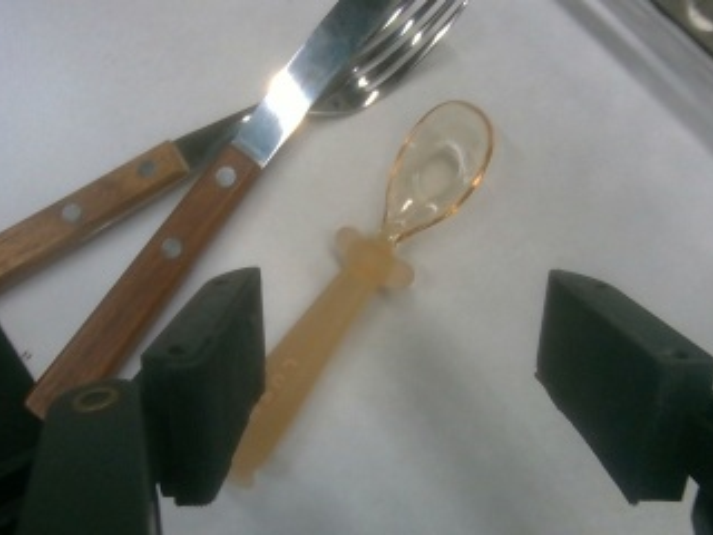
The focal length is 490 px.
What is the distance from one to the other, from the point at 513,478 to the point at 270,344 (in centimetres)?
8.4

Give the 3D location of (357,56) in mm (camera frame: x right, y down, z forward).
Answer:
(0, -71, 164)

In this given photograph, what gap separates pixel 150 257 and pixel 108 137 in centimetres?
5.3

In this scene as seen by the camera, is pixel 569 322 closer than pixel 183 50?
Yes

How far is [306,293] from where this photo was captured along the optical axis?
0.155 m

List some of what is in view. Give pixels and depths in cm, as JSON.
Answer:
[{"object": "knife", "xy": [188, 221], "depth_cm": 14.6}, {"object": "amber spoon", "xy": [377, 268], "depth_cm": 14.5}]

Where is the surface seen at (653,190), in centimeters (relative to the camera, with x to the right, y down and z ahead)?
(9.8, -2.5, 15.9)

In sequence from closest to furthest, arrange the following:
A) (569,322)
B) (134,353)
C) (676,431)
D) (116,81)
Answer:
(676,431) < (569,322) < (134,353) < (116,81)

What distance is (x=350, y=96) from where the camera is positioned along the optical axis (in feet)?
0.540

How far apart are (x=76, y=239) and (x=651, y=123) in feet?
0.631

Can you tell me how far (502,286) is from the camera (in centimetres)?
15.4

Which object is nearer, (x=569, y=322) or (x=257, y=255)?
(x=569, y=322)

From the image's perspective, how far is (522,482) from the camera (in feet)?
0.470

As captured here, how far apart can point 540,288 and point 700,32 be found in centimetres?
10.4

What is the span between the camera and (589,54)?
16.9 cm

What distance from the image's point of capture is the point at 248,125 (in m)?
0.154

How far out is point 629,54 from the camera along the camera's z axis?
0.552ft

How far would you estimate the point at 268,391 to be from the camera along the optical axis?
0.132 meters
